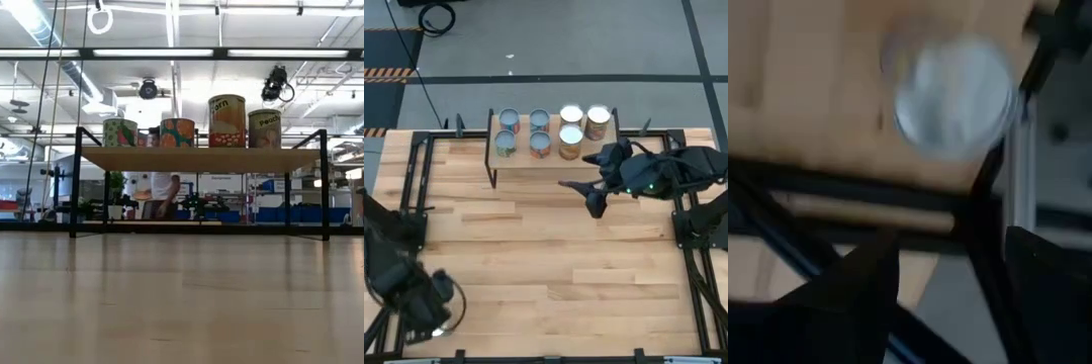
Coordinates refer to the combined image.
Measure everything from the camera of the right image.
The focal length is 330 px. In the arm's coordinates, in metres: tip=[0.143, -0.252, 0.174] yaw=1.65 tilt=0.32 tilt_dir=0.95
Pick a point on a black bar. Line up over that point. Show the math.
Black bar: pixel (804, 187)
Where the gripper would land: (903, 131)
Gap right in the picture ~ -0.077 m
Gap up in the picture ~ -0.084 m
Picture right, in the arm's axes = (cos(yaw), sin(yaw)) = (cos(1.65), sin(1.65)) = (-0.079, 0.997)
Picture up, in the arm's axes = (-sin(yaw), cos(yaw)) = (-0.997, -0.079)
Move = gap right * picture right + gap up * picture up = -0.077 * (-0.079, 0.997) + (-0.084) * (-0.997, -0.079) = (0.090, -0.070) m
Goal = tip + move = (0.143, -0.252) + (0.090, -0.070) = (0.233, -0.322) m
Distance to move = sqrt(0.090**2 + (-0.070)**2) = 0.114 m
Lined up to begin with (within 0.02 m)? 0.114 >= 0.02, so no
